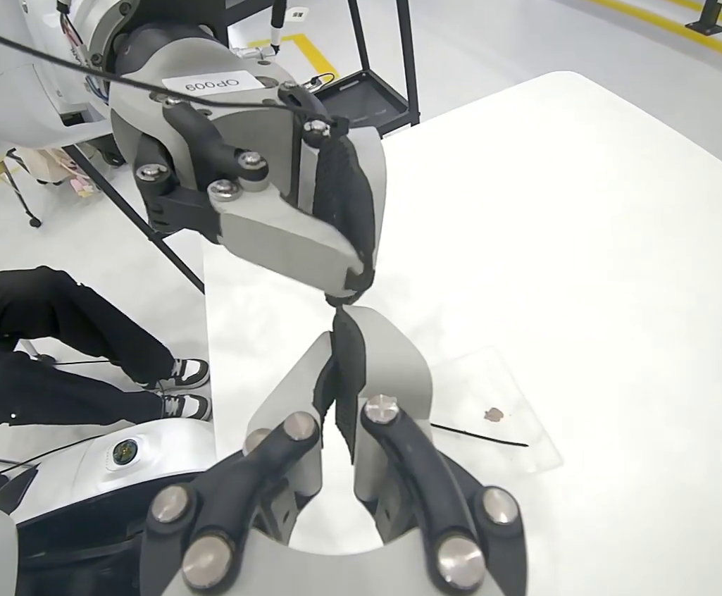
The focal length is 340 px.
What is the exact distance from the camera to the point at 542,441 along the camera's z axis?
0.25 meters

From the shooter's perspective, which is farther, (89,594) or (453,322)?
(89,594)

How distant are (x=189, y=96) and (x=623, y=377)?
1.088 ft

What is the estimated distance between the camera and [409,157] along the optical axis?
1.505 feet

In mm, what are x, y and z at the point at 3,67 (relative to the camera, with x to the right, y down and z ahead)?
(-217, -141, 183)

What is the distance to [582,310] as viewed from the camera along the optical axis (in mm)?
299

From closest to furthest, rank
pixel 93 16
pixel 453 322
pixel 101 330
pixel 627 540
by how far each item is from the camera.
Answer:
1. pixel 93 16
2. pixel 627 540
3. pixel 453 322
4. pixel 101 330

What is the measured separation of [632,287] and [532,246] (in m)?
0.09

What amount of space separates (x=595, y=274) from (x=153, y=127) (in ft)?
1.16

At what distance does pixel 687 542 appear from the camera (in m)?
0.20

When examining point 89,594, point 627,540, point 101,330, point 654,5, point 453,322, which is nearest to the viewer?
point 627,540

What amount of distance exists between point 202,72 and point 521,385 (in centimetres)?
29.0

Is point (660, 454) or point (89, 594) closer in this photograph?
point (660, 454)

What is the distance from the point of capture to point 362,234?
0.11 m

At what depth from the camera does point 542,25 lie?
1580mm

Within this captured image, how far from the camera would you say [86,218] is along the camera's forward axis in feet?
4.94

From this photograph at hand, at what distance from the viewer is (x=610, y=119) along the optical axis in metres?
0.42

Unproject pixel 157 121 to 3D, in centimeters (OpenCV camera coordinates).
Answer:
(-7.0, -6.0, 11.3)

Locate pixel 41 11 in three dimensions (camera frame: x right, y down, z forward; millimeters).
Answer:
(-169, -153, 160)

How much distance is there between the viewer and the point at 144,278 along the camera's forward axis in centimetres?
121.1

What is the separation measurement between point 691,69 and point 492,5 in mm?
1071

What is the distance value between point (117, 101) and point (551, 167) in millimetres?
423

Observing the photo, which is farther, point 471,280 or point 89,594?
point 89,594
